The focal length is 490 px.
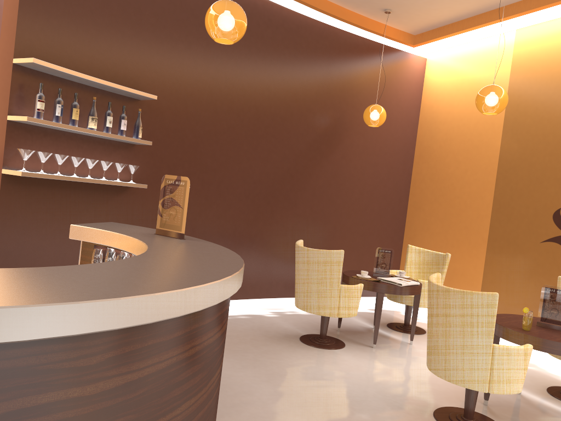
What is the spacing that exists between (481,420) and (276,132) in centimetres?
395

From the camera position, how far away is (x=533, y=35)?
5.87m

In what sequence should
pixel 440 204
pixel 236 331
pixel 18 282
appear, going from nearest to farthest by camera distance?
pixel 18 282, pixel 236 331, pixel 440 204

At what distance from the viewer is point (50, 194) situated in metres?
4.21

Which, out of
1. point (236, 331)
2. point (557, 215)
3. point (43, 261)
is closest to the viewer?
point (43, 261)

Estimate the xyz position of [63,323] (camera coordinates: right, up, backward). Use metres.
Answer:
(-0.61, -0.32, -1.37)

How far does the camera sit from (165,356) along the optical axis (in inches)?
69.4

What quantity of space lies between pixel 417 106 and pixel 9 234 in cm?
582

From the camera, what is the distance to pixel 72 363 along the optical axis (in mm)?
1454

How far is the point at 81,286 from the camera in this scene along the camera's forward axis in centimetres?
158

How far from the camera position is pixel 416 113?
24.4ft

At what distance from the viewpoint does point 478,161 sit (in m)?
6.42

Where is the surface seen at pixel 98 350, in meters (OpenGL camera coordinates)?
(-0.57, -0.44, -1.52)

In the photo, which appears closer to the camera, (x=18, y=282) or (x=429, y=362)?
(x=18, y=282)

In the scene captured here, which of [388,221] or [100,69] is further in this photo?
[388,221]

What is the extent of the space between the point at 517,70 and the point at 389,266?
2962mm

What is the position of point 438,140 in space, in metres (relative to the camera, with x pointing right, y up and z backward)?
(2.30, 1.02, -7.07)

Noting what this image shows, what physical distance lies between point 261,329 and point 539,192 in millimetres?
3559

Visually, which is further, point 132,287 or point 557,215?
point 557,215

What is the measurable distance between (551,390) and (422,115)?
431 centimetres

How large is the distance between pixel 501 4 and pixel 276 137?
3070 mm

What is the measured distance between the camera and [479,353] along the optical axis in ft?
10.4

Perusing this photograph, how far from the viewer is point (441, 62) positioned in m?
7.16
